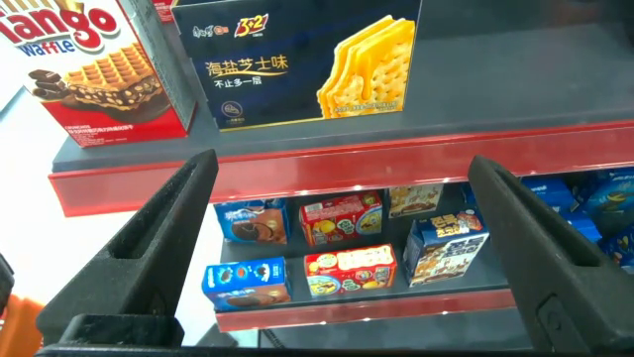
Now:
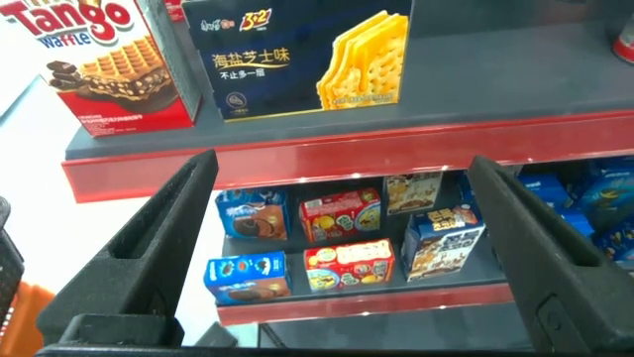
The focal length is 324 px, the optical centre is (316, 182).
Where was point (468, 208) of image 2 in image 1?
[472, 214]
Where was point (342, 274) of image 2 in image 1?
[343, 280]
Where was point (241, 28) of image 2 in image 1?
[236, 34]
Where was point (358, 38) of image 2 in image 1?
[361, 44]
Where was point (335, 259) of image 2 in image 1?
[336, 265]
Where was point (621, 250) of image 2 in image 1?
[629, 255]
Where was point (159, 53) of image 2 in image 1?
[149, 60]
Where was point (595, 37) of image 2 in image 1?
[609, 39]
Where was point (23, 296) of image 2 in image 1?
[13, 309]
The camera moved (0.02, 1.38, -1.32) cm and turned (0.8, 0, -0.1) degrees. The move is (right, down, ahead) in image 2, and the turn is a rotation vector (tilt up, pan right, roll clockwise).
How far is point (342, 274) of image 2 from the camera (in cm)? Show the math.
In image 1: (343, 280)
Lens distortion: small
With the camera's turn undone = (343, 280) rotated by (-0.8, 0, 0.1) degrees = (343, 285)
Disparity in y = 285 - 274 = 11 px
Pixels from centre = 285 - 182 = 103 px
Depth = (focal length * move down - pixels from centre * move ahead) / disparity = (324 * 1.38 - 103 * (-1.32)) / 11 = (447.12 - (-135.96)) / 11 = 583.08 / 11 = 53.0 cm
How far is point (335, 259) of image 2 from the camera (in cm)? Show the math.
In image 1: (336, 265)
Lens distortion: small
With the camera's turn undone = (336, 265) rotated by (-0.8, 0, 0.1) degrees = (336, 270)
Disparity in y = 270 - 259 = 11 px
Pixels from centre = 270 - 182 = 88 px
Depth = (focal length * move down - pixels from centre * move ahead) / disparity = (324 * 1.38 - 88 * (-1.32)) / 11 = (447.12 - (-116.16)) / 11 = 563.28 / 11 = 51.2 cm
